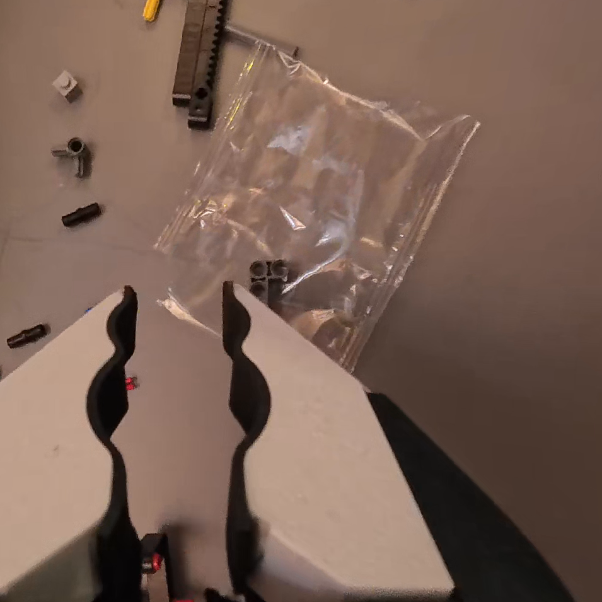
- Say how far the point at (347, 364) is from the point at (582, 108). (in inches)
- 4.9 in
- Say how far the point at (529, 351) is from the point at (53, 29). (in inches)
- 9.1 in
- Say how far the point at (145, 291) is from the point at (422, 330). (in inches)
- 4.2 in
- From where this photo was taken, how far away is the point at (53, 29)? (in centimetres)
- 21.2 cm
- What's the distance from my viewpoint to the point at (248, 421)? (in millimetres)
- 102 mm
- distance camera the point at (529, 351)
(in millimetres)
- 207 mm
